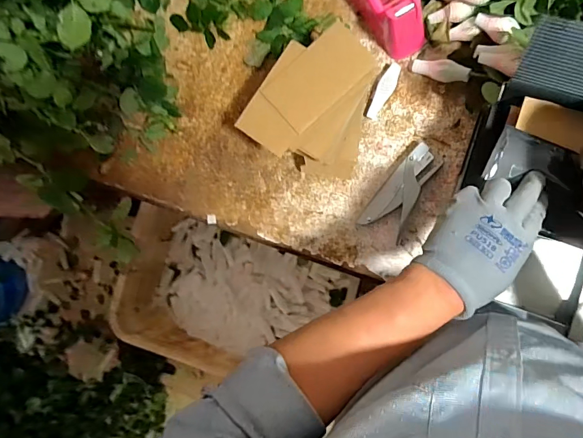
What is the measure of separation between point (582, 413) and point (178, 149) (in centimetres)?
61.7

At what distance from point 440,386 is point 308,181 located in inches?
15.21

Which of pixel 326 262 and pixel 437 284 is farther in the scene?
pixel 326 262

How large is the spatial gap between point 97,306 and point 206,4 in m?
1.267

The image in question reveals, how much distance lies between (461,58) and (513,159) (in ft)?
0.715

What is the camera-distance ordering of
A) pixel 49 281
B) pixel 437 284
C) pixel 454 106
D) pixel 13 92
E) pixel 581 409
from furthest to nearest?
1. pixel 49 281
2. pixel 13 92
3. pixel 454 106
4. pixel 437 284
5. pixel 581 409

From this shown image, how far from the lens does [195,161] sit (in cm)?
66.2

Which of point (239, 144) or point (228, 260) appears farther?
point (228, 260)

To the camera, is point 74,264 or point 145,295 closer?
point 145,295

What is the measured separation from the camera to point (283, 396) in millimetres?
327

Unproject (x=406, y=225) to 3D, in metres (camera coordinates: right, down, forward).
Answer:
(0.174, 0.009, 0.568)

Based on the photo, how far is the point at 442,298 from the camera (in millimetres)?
350

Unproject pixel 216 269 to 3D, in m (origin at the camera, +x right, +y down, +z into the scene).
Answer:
(-0.217, 0.146, 1.243)

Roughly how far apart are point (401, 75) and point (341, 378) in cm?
44.5

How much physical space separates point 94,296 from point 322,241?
124.8 cm

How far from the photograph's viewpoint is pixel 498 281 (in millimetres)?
340

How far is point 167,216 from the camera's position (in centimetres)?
131.1

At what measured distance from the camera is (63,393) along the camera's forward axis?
147.3 cm

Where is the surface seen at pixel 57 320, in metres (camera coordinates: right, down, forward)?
(-0.848, 0.365, 1.626)

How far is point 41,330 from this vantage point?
63.15 inches

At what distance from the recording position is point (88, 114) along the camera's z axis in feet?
2.163

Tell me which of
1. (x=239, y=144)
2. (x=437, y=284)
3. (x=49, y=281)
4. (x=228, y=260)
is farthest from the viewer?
(x=49, y=281)

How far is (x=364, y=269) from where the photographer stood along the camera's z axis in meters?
0.595
